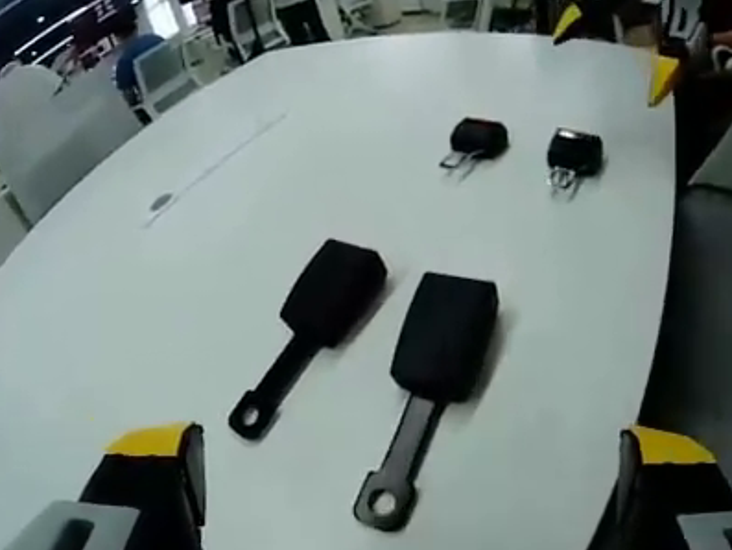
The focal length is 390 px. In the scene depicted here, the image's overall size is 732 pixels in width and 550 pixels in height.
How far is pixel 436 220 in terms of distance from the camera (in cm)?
32.6

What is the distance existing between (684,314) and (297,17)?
3940 millimetres

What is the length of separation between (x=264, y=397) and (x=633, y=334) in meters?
0.242

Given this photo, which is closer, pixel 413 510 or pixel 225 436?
pixel 413 510

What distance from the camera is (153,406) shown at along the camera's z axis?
0.892 ft

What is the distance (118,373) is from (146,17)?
6.044m

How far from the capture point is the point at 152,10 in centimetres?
406.0

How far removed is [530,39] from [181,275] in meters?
0.728

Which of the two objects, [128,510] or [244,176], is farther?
[244,176]

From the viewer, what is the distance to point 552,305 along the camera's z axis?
239mm

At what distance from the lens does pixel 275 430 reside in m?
0.236

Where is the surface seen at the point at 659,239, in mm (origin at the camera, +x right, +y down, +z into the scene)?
(227, -23, 242)

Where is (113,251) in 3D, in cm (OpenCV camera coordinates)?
(-35.3, -2.3, 46.3)

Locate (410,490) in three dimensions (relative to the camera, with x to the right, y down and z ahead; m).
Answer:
(0.021, 0.115, 0.186)

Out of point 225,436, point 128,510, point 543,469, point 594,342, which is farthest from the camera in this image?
point 225,436

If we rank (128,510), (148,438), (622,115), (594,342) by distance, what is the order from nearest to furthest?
(128,510)
(148,438)
(594,342)
(622,115)

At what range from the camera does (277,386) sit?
25.0 cm

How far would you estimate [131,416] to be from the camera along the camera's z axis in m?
0.270

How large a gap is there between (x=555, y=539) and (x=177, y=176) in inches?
25.16

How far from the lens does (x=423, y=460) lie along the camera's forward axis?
199 millimetres

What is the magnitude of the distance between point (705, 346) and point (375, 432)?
214 millimetres

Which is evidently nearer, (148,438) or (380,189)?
(148,438)

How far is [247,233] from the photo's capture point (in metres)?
0.390
